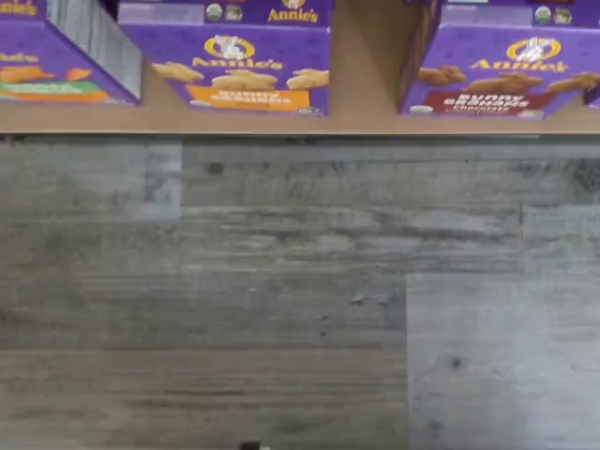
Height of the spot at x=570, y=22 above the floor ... 268 mm
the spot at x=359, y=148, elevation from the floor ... 0 mm
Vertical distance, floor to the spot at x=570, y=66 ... 212 mm
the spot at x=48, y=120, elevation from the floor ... 72 mm
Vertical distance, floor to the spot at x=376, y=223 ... 0 mm
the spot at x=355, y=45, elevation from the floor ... 70 mm
